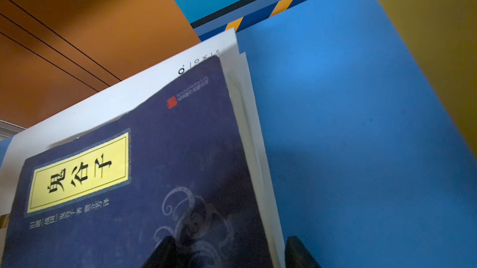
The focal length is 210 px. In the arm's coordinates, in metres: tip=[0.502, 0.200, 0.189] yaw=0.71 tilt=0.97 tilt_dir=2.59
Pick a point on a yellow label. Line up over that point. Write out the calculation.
Yellow label: at (95, 170)
Where the gripper would land: (227, 247)
Offset right in the picture ≈ -0.087 m
Offset up in the picture ≈ 0.040 m
Picture right, in the arm's axes = (cos(yaw), sin(yaw)) = (cos(0.71), sin(0.71)) = (0.758, 0.652)
Picture up, in the arm's axes = (-sin(yaw), cos(yaw)) = (-0.652, 0.758)
Move = offset right × picture right + offset up × picture up = -0.087 × (0.758, 0.652) + 0.040 × (-0.652, 0.758) = (-0.092, -0.026) m
Target = tip + move = (0.502, 0.200) + (-0.092, -0.026) = (0.410, 0.174) m
Length of the move = √((-0.092)² + (-0.026)²) = 0.096 m
Lined up already (within 0.02 m)? 0.096 ≥ 0.02, so no
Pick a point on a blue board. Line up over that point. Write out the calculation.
Blue board: at (390, 205)
Where the gripper would land: (227, 247)
Offset right in the picture ≈ 0.074 m
Offset up in the picture ≈ 0.016 m
Picture right, in the arm's axes = (cos(yaw), sin(yaw)) = (cos(0.71), sin(0.71)) = (0.758, 0.652)
Picture up, in the arm's axes = (-sin(yaw), cos(yaw)) = (-0.652, 0.758)
Move = offset right × picture right + offset up × picture up = 0.074 × (0.758, 0.652) + 0.016 × (-0.652, 0.758) = (0.046, 0.060) m
Target = tip + move = (0.502, 0.200) + (0.046, 0.060) = (0.548, 0.260) m
Length of the move = √(0.046² + 0.060²) = 0.076 m
Lined up already (within 0.02 m)? 0.076 ≥ 0.02, so no
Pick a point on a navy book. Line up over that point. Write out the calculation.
Navy book: at (152, 177)
Where the gripper would land: (227, 247)
Offset right in the picture ≈ -0.038 m
Offset up in the picture ≈ 0.030 m
Picture right, in the arm's axes = (cos(yaw), sin(yaw)) = (cos(0.71), sin(0.71)) = (0.758, 0.652)
Picture up, in the arm's axes = (-sin(yaw), cos(yaw)) = (-0.652, 0.758)
Move = offset right × picture right + offset up × picture up = -0.038 × (0.758, 0.652) + 0.030 × (-0.652, 0.758) = (-0.048, -0.002) m
Target = tip + move = (0.502, 0.200) + (-0.048, -0.002) = (0.454, 0.198) m
Length of the move = √((-0.048)² + (-0.002)²) = 0.048 m
Lined up already (within 0.02 m)? 0.048 ≥ 0.02, so no
